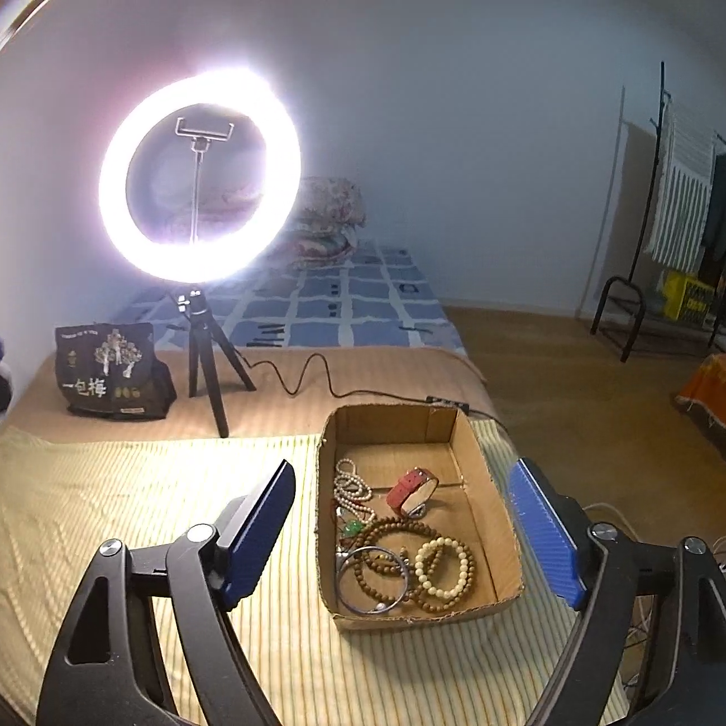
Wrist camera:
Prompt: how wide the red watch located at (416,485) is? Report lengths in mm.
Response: About 54 millimetres, judging by the image.

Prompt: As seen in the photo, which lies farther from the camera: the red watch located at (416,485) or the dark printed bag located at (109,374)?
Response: That would be the dark printed bag.

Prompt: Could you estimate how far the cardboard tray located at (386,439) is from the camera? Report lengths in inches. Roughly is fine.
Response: The camera is 18 inches from the cardboard tray located at (386,439).

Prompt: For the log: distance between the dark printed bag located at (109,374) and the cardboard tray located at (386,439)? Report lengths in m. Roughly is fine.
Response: I get 0.45 metres.

